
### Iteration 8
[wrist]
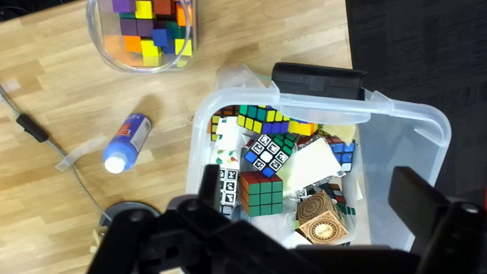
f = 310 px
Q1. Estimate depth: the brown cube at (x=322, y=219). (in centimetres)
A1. 48.7

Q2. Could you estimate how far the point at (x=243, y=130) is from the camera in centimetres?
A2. 49.7

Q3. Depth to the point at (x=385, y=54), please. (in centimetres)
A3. 136.8

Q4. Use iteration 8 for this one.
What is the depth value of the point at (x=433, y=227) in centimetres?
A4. 12.4


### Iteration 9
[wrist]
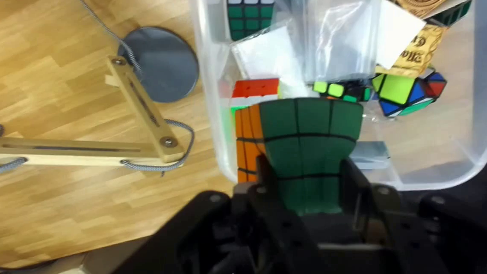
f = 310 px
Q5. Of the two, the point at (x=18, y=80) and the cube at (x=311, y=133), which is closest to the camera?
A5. cube at (x=311, y=133)

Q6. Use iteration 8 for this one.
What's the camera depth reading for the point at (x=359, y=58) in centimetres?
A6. 137.5

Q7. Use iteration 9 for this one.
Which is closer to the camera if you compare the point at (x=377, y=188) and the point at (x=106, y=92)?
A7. point at (x=377, y=188)


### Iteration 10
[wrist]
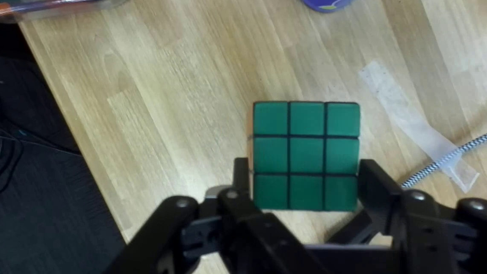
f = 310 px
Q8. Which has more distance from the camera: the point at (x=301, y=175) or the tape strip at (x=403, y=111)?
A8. tape strip at (x=403, y=111)

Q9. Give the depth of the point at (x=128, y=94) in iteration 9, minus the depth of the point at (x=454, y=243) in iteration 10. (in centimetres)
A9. 35.1

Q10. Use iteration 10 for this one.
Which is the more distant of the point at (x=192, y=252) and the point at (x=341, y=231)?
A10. point at (x=341, y=231)

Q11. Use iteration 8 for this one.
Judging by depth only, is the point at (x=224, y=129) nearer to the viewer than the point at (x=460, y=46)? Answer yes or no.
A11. Yes.

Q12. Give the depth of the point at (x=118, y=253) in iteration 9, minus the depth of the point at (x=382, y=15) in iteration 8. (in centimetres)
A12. -32.5

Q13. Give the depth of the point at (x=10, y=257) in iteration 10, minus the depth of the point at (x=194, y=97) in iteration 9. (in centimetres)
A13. 40.6

